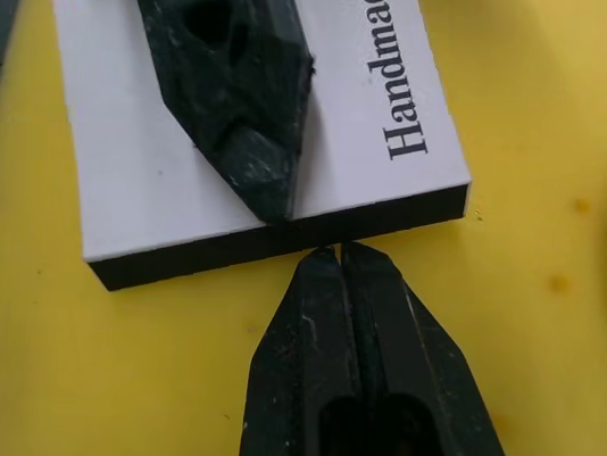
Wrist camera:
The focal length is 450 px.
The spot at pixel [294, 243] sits 4in from the camera.
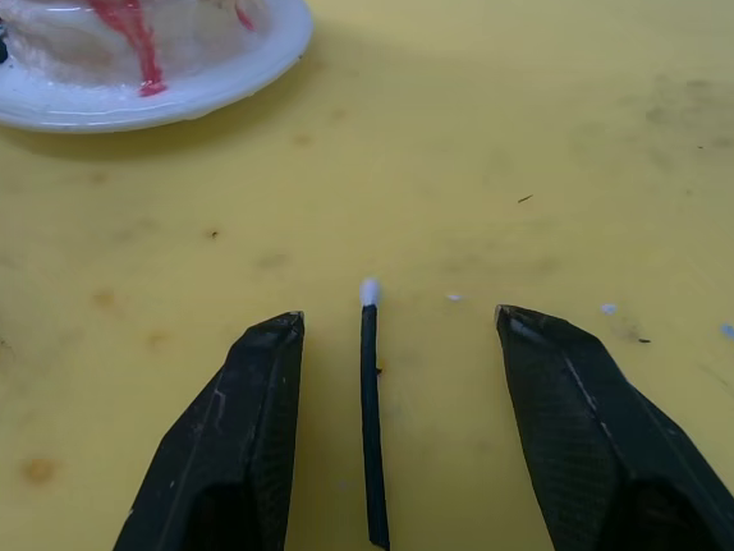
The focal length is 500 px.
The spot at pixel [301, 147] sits 6in from the camera.
